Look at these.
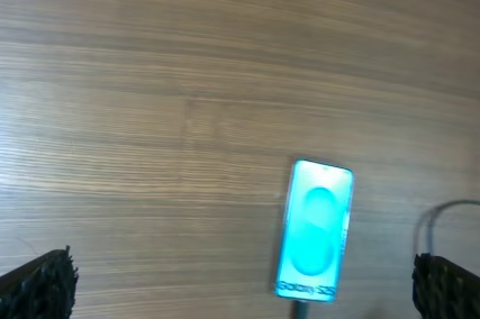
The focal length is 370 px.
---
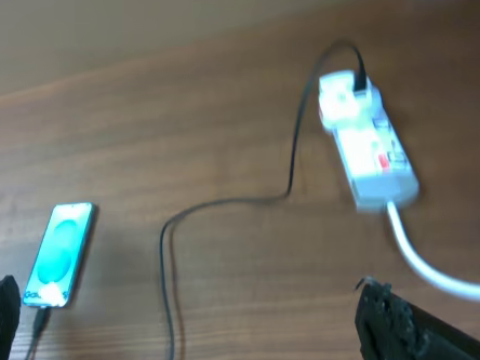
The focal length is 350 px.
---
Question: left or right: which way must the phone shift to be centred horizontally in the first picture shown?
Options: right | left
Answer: left

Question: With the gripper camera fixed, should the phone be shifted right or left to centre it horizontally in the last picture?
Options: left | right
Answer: right

